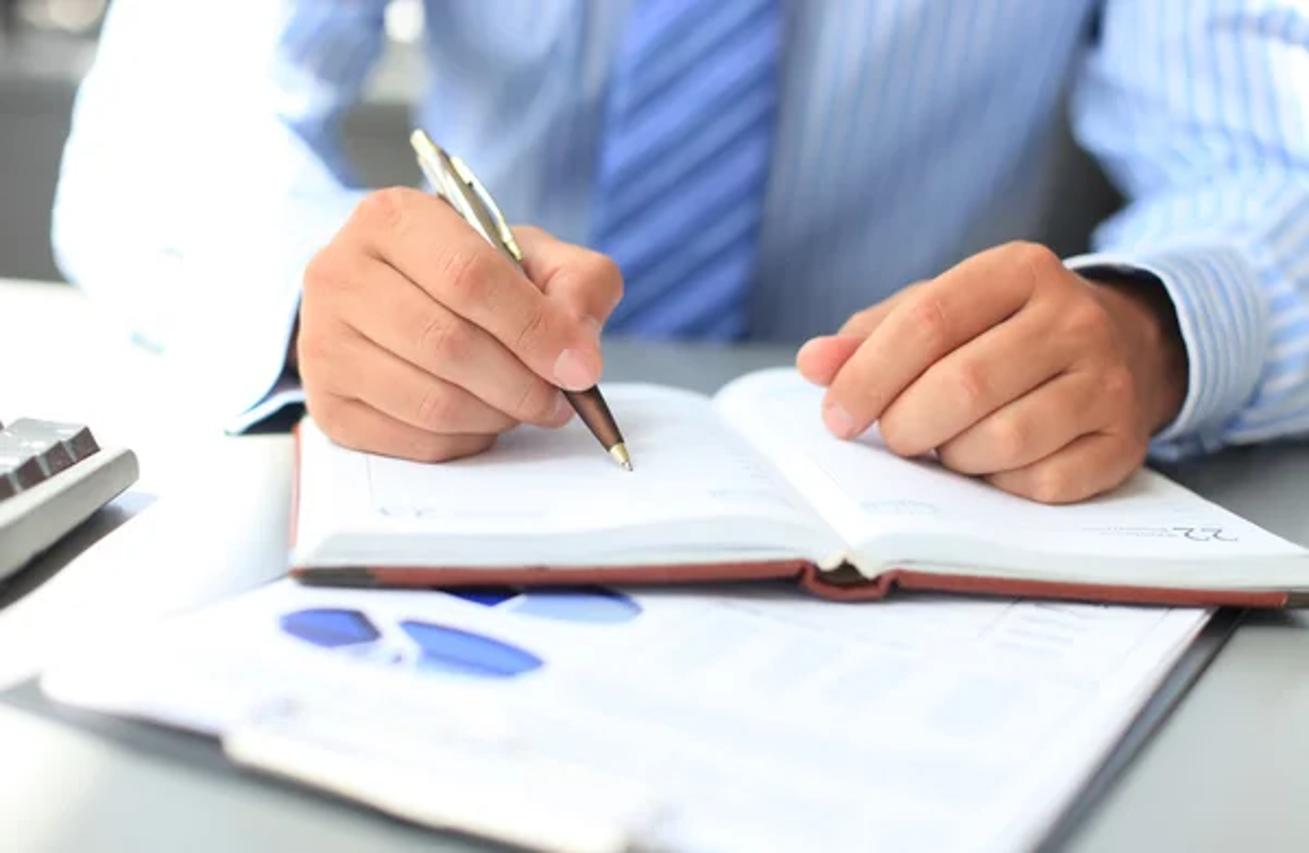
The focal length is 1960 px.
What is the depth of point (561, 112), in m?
0.937
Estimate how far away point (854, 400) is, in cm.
60.8
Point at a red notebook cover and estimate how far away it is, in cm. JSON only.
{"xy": [736, 574], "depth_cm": 52.0}
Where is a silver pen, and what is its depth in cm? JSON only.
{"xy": [507, 245], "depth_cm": 61.6}
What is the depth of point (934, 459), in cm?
62.1
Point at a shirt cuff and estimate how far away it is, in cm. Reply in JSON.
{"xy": [1205, 334], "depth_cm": 69.4}
